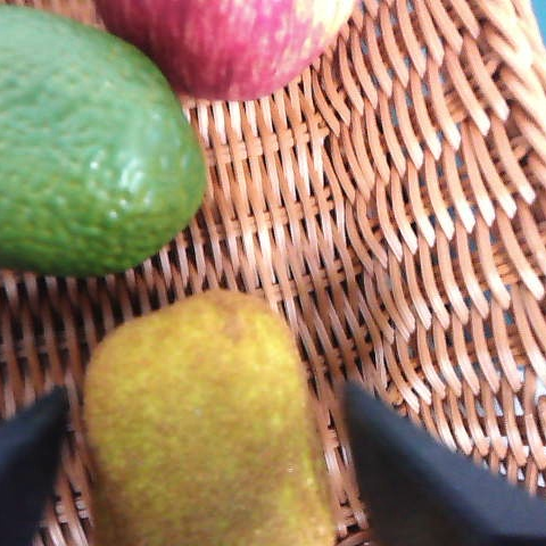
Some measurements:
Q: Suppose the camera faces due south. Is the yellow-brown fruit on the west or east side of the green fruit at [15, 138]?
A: west
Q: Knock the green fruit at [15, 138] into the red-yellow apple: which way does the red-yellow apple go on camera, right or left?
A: right
